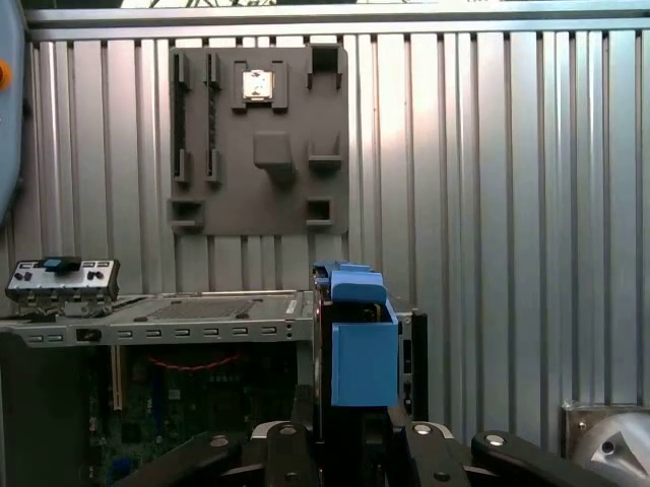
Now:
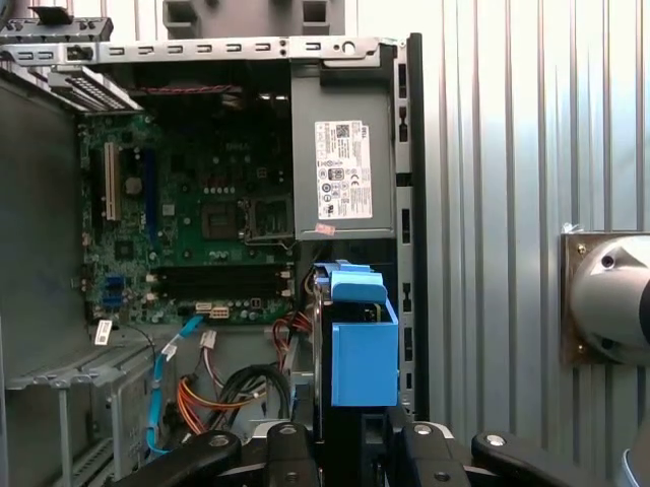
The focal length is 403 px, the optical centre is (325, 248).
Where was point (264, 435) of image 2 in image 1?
on the gripper
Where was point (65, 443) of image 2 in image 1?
out of view
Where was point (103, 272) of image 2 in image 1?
[110, 454]
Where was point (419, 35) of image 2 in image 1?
[424, 315]
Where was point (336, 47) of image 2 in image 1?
hidden
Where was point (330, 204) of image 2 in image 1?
hidden
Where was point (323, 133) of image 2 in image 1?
hidden
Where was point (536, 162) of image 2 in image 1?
[537, 338]
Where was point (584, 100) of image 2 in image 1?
[585, 277]
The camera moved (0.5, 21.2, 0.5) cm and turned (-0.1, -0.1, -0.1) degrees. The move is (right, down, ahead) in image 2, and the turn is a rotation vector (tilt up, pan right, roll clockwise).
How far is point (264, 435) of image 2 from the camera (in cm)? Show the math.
Same point in image 1: it moves with the camera, so can't triangulate
Depth ≈ 11.5 cm
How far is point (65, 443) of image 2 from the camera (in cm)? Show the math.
Same point in image 1: out of view, so can't triangulate
Depth ≈ 32.3 cm
